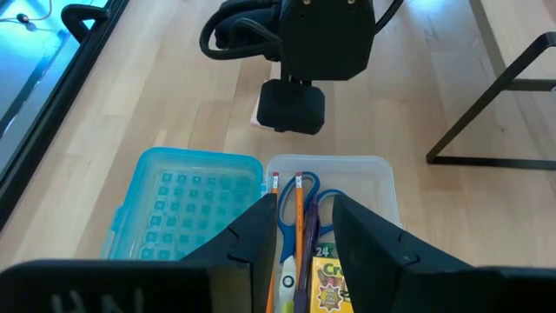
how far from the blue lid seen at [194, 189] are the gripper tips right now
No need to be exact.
It measures 238 millimeters.
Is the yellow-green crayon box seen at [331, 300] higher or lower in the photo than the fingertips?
In the photo, the yellow-green crayon box seen at [331, 300] appears lower than the fingertips.
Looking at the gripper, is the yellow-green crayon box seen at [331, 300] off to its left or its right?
I'd say right.
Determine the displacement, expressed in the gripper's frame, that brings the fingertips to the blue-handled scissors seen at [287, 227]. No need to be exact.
Measured from the fingertips in the gripper's own frame, the blue-handled scissors seen at [287, 227] lie 4 millimeters to the left, 112 millimeters down and 156 millimeters forward.
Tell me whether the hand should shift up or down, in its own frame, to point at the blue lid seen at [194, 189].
For pointing at the blue lid seen at [194, 189], the required vertical shift in gripper coordinates is down.
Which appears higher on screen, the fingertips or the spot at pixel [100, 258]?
In the photo, the fingertips appear higher than the spot at pixel [100, 258].
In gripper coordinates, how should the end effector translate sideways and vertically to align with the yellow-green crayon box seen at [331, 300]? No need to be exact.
Shift 33 millimeters to the right and 138 millimeters down.
